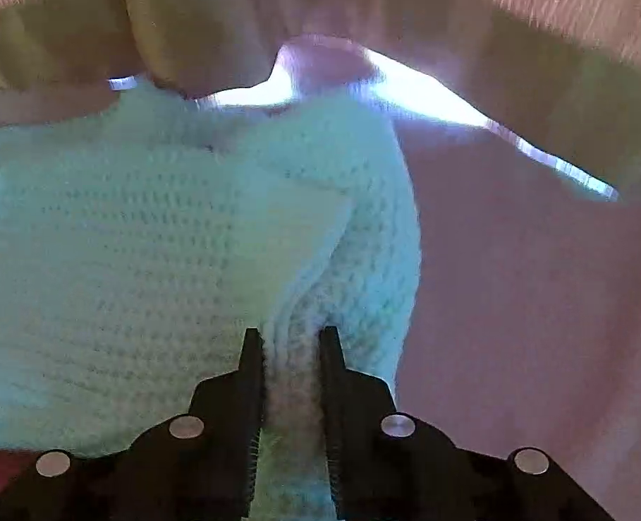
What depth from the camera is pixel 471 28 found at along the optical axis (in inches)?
6.01

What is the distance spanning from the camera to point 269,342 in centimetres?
11.7

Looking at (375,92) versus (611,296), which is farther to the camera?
(375,92)

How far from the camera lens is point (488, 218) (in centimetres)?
15.2

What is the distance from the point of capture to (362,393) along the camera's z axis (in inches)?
3.78

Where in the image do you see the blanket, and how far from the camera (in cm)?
(608,327), 12.9 cm

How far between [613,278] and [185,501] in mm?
157

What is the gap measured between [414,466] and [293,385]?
0.155 ft

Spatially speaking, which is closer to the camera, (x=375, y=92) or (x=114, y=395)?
(x=114, y=395)

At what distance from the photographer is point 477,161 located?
0.17m

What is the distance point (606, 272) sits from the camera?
140mm

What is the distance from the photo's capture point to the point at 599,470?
106 millimetres

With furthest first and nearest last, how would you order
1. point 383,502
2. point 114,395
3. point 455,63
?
1. point 455,63
2. point 114,395
3. point 383,502

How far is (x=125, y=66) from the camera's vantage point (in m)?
0.19

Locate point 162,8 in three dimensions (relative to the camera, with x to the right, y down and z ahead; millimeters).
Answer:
(-64, -103, 149)

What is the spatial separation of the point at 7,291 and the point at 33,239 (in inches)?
0.94

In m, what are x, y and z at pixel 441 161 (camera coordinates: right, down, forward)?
(0.048, -0.039, 0.166)

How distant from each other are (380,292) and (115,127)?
0.452ft
